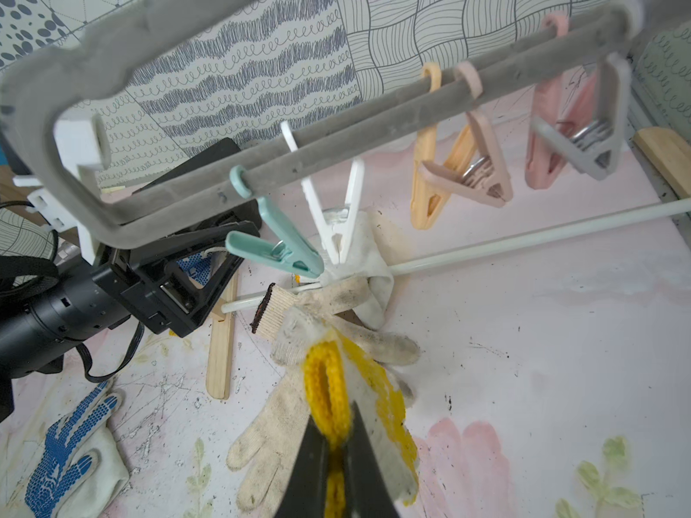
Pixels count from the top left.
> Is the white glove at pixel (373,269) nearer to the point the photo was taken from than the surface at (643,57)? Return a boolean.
true
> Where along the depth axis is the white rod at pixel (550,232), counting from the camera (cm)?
Close to 35.2 cm.
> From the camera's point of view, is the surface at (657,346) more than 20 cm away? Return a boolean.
true
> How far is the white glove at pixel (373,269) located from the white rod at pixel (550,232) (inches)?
Straight line: 8.2 in.
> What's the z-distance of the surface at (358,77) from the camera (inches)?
Roughly 19.5 in from the viewpoint.
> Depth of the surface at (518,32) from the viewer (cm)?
It's 44.4 cm away.
